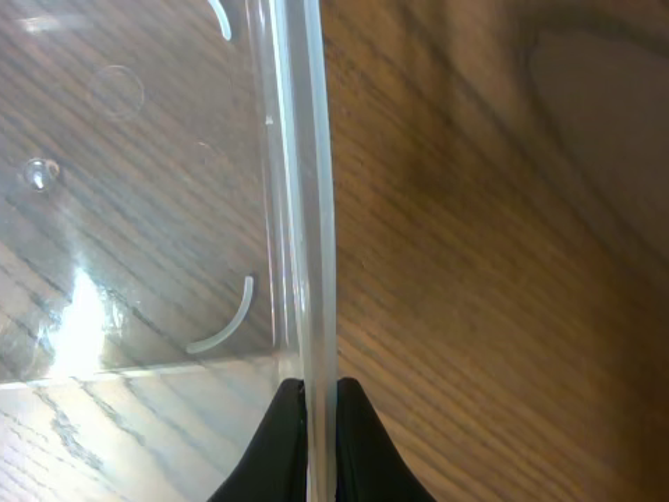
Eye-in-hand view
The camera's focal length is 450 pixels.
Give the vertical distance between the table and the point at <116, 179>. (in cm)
0.0 cm
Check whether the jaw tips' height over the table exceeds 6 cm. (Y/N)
Y
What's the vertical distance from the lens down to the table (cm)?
18.0 cm
